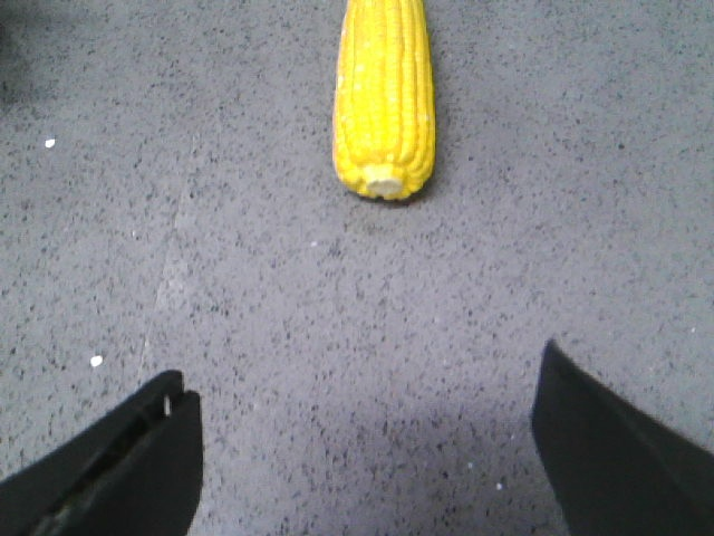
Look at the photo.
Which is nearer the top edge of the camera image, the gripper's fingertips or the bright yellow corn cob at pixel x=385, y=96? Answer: the bright yellow corn cob at pixel x=385, y=96
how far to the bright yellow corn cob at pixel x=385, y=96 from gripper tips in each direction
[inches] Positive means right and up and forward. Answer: 0.4, 1.9, 7.1
